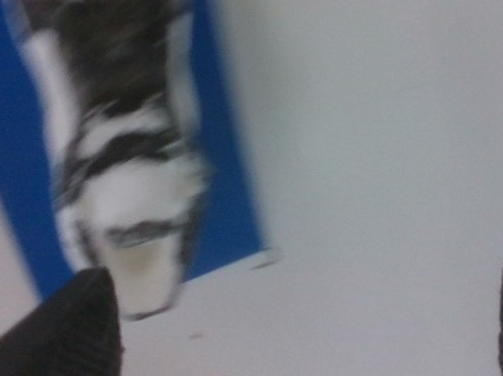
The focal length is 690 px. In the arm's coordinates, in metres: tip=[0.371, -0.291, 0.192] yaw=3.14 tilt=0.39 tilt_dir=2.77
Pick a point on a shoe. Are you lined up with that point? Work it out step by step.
Shoe: pixel (115, 92)
Going straight down, the gripper lands at: (164, 59)
Error right in the picture ≈ -0.018 m
Error up in the picture ≈ -0.008 m
Picture right, in the arm's axes = (cos(yaw), sin(yaw)) = (cos(3.14), sin(3.14)) = (-1.000, 0.002)
Picture up, in the arm's axes = (-sin(yaw), cos(yaw)) = (-0.002, -1.000)
Move = error right × picture right + error up × picture up = -0.018 × (-1.000, 0.002) + (-0.008) × (-0.002, -1.000) = (0.018, 0.008) m
Target = tip + move = (0.371, -0.291) + (0.018, 0.008) = (0.389, -0.283) m
Length of the move = √(0.018² + 0.008²) = 0.01970 m
Lined up (within 0.02 m)? 0.01970 < 0.02, so yes
